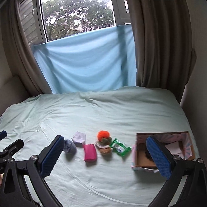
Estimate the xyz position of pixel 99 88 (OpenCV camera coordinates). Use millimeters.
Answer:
(-48, -185, 1211)

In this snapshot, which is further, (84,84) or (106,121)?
(84,84)

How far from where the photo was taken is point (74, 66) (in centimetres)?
106.2

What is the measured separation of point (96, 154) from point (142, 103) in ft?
1.66

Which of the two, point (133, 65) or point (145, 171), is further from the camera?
point (133, 65)

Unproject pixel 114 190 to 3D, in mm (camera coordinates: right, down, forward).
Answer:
(48, 404, 319)

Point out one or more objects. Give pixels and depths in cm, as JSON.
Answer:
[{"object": "pink pouch", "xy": [89, 152], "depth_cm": 46.9}, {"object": "lilac cloth", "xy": [79, 137], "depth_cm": 58.1}, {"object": "grey sock ball", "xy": [69, 146], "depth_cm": 48.4}, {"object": "green wipes pack", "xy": [120, 147], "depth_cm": 47.6}, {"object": "cardboard box", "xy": [142, 163], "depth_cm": 39.4}, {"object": "orange pompom plush", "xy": [104, 140], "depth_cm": 50.3}]

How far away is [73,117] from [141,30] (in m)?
0.87

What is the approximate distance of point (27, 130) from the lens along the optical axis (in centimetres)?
69.0

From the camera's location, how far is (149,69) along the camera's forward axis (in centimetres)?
73.1

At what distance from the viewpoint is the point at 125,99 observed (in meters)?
0.77

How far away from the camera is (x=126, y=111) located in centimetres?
69.5

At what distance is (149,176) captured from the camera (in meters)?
0.34

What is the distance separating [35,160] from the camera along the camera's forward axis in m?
0.06

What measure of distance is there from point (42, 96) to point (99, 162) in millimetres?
1078

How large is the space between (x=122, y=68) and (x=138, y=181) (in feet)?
3.31

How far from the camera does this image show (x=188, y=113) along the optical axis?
665 mm

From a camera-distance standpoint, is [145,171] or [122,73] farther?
[122,73]
